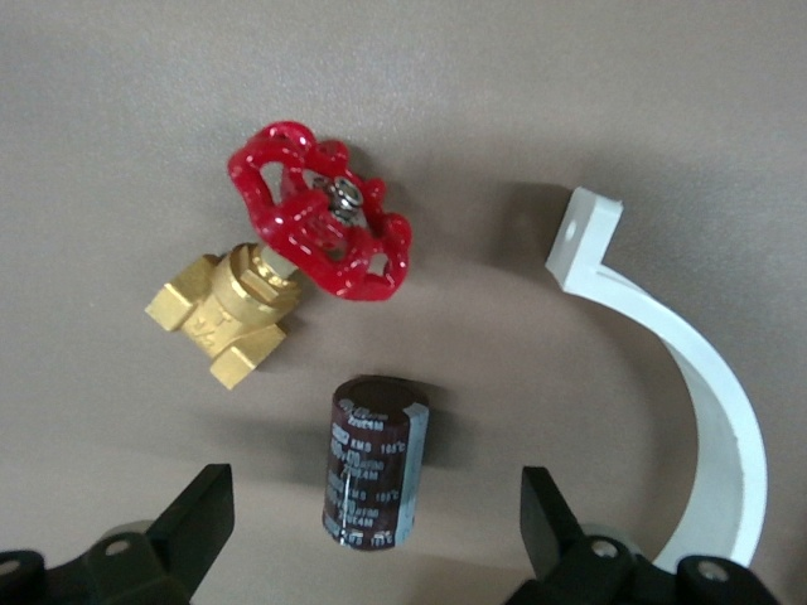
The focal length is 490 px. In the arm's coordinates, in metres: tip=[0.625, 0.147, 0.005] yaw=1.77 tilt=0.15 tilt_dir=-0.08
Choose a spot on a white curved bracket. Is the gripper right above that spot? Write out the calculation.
White curved bracket: at (724, 516)
Where the gripper would land: (376, 492)
Error right in the image ≈ 0.110 m
Error up in the image ≈ -0.002 m
Image right, in the arm's axes = (cos(yaw), sin(yaw)) = (cos(1.77), sin(1.77)) = (-0.198, 0.980)
Image up, in the arm's axes = (-sin(yaw), cos(yaw)) = (-0.980, -0.198)
Move = error right × image right + error up × image up = 0.110 × (-0.198, 0.980) + (-0.002) × (-0.980, -0.198) = (-0.020, 0.108) m
Target = tip + move = (0.625, 0.147) + (-0.020, 0.108) = (0.605, 0.255) m
Distance to move = √((-0.020)² + 0.108²) = 0.110 m
Lined up (within 0.02 m)? 0.110 ≥ 0.02, so no
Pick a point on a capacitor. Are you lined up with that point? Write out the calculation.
Capacitor: at (380, 412)
Where the gripper would land: (376, 492)
Error right in the image ≈ 0.004 m
Error up in the image ≈ 0.038 m
Image right, in the arm's axes = (cos(yaw), sin(yaw)) = (cos(1.77), sin(1.77)) = (-0.198, 0.980)
Image up, in the arm's axes = (-sin(yaw), cos(yaw)) = (-0.980, -0.198)
Move = error right × image right + error up × image up = 0.004 × (-0.198, 0.980) + 0.038 × (-0.980, -0.198) = (-0.038, -0.004) m
Target = tip + move = (0.625, 0.147) + (-0.038, -0.004) = (0.587, 0.143) m
Distance to move = √((-0.038)² + (-0.004)²) = 0.038 m
Lined up (within 0.02 m)? 0.038 ≥ 0.02, so no
